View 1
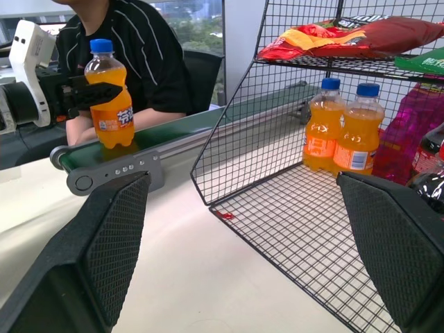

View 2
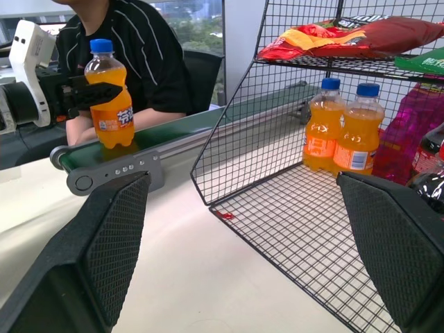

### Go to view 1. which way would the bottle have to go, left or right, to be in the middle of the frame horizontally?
left

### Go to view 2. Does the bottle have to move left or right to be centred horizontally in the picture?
left

